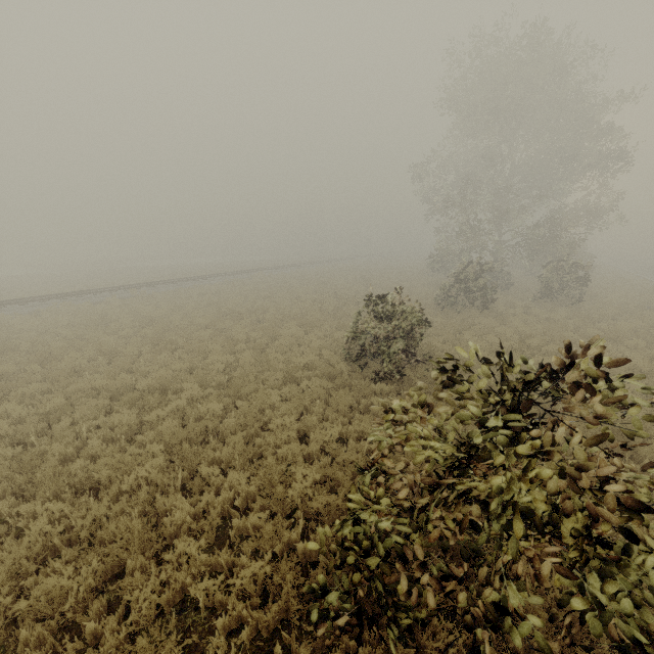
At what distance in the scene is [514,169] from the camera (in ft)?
89.5

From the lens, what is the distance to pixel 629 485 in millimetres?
3070

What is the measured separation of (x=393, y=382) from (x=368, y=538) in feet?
23.8

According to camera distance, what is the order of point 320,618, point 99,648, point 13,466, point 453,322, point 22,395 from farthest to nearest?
point 453,322
point 22,395
point 13,466
point 99,648
point 320,618

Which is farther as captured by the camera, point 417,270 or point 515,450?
point 417,270

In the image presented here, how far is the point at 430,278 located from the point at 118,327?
2706 centimetres

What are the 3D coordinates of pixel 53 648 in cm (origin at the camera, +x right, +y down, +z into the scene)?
(-332, 391, 397)

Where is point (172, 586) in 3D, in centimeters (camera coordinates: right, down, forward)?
(-209, 350, 442)

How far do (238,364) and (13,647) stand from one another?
862cm

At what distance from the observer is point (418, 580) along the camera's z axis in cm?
397

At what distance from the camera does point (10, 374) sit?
11.2 m

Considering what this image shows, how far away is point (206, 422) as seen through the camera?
25.5 feet

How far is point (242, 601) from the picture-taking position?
177 inches

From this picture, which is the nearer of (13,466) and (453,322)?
(13,466)

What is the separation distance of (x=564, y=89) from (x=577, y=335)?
18.6m

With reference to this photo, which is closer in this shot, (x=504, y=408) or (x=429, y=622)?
(x=504, y=408)

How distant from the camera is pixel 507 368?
346 cm

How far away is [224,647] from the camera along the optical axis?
155 inches

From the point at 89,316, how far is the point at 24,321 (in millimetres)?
3002

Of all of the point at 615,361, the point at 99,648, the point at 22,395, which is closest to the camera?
the point at 615,361

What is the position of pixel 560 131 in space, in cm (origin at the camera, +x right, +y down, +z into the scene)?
(1800, -1508, 2520)
